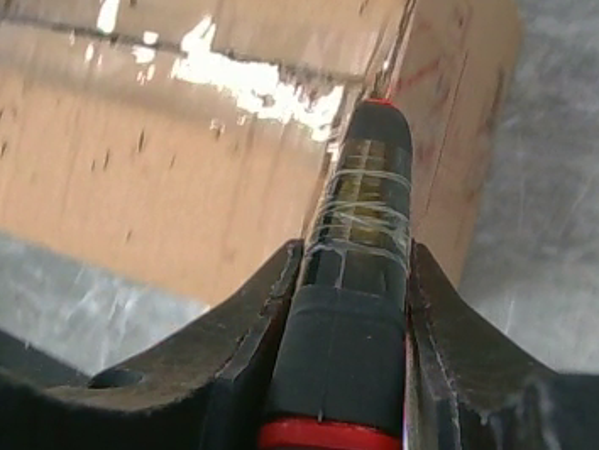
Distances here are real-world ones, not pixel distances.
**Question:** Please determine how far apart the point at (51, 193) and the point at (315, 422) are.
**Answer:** Estimated: 0.235m.

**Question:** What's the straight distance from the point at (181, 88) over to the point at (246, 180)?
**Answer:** About 0.050m apart.

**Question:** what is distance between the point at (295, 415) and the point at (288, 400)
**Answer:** It's about 0.002m.

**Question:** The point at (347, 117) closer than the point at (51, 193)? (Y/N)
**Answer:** Y.

